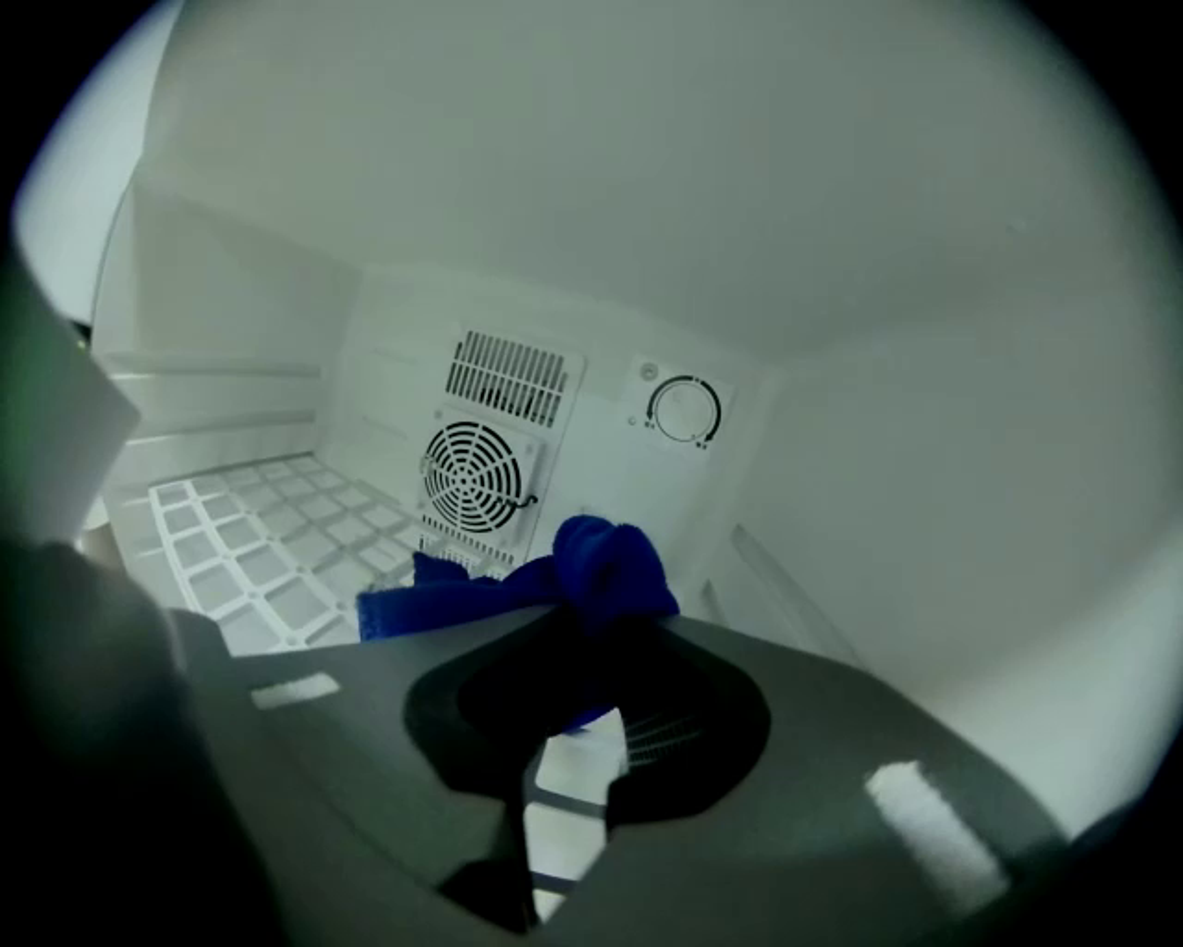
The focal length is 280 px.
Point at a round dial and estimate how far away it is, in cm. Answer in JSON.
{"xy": [684, 407], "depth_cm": 16.7}
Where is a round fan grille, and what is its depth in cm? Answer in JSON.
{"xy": [479, 476], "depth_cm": 18.1}
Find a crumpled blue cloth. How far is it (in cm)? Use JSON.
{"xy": [597, 566], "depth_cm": 9.9}
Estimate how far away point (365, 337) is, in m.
0.186
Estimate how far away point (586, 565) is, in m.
0.099
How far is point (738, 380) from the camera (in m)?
0.157
